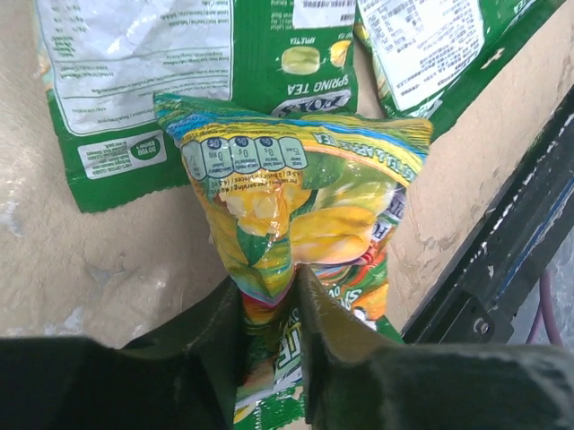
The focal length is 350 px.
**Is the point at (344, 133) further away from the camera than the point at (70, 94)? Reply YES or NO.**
YES

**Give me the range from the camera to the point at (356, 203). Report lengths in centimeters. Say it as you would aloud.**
fourteen centimetres

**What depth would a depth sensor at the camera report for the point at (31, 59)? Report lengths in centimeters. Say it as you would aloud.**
twelve centimetres

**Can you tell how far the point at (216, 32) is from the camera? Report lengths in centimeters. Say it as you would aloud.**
twelve centimetres

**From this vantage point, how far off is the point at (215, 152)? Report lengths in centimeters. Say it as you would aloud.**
eleven centimetres

